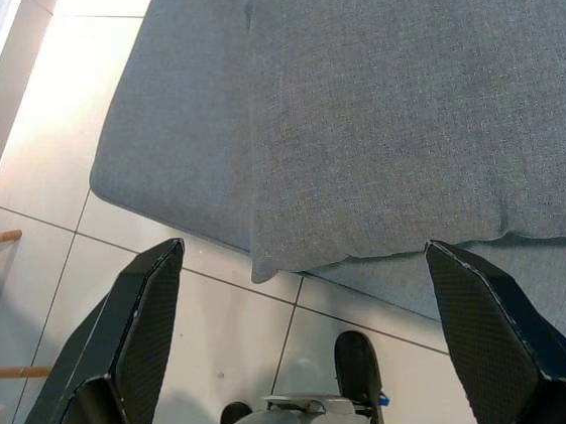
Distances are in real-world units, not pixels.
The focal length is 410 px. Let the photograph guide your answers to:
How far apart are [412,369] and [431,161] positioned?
0.524m

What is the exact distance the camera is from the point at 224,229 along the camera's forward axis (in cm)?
40.4

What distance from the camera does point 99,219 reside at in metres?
0.917

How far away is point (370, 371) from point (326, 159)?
19.99 inches

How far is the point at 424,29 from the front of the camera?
0.225 meters

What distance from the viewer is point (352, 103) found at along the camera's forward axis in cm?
23.5

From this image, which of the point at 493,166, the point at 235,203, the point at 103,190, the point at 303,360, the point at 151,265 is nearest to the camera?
the point at 151,265

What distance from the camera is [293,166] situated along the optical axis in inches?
9.89

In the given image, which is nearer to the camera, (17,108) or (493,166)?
(493,166)

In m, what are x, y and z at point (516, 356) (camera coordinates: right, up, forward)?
(0.043, -0.026, 0.076)

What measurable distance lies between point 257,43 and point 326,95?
0.241 ft

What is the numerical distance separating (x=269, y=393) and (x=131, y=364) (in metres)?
0.722

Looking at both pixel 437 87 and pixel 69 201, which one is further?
pixel 69 201

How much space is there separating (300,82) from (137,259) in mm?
180

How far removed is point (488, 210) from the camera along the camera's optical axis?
0.229m

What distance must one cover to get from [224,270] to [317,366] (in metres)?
0.244

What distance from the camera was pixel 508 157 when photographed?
0.216 meters

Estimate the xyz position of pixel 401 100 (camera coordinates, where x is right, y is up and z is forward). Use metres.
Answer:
(0.066, 0.062, 0.227)

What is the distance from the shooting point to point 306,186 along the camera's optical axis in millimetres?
250

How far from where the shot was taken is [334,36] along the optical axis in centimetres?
24.1

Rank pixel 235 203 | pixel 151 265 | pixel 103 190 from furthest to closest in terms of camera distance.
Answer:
pixel 103 190 > pixel 235 203 > pixel 151 265

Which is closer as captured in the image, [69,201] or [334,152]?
[334,152]

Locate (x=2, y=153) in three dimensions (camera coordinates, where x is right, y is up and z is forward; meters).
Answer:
(-0.789, 0.165, 1.115)
